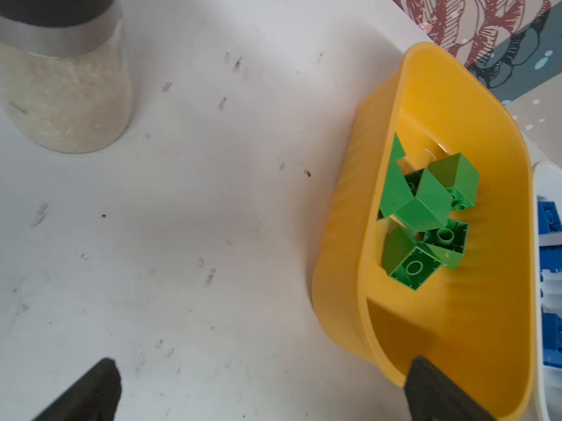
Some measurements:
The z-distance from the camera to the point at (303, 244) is 23 centimetres.
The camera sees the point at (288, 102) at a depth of 25 centimetres.
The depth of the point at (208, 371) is 18 centimetres.
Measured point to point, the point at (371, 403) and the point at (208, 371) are 13 centimetres apart.
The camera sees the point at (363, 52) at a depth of 31 centimetres.
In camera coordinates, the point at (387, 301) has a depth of 25 centimetres.
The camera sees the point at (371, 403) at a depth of 23 centimetres.
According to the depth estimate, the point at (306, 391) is 20 centimetres from the camera.
